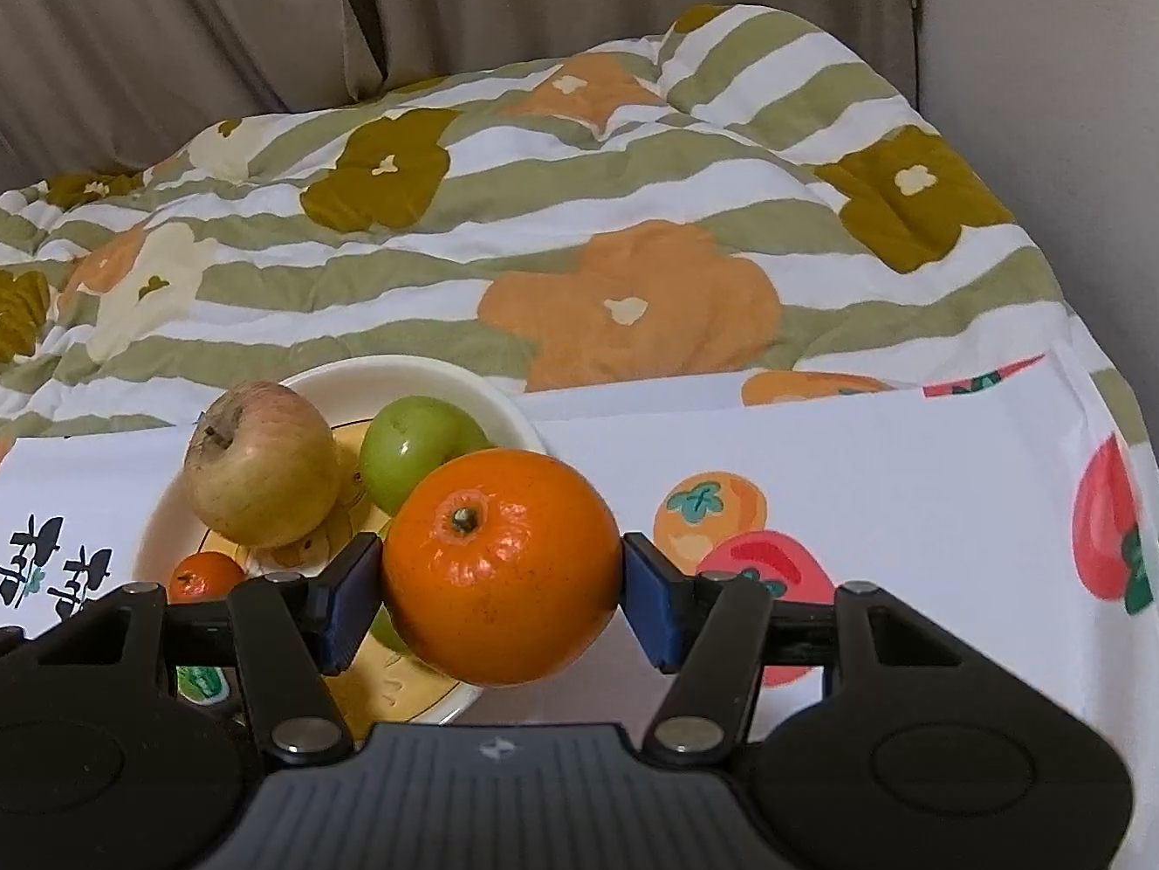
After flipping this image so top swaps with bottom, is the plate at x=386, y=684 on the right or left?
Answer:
left
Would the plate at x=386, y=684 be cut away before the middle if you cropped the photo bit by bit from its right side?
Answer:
no
